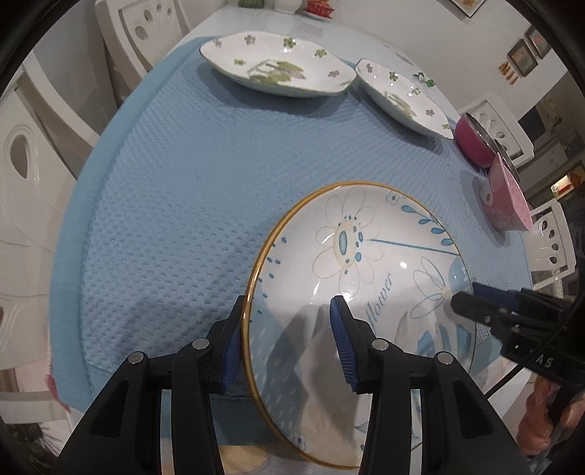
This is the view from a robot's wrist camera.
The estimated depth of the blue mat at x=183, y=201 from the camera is 141 millimeters.
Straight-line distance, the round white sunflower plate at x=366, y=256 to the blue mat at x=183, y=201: 133 millimeters.
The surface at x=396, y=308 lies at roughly 145 millimeters from the camera.
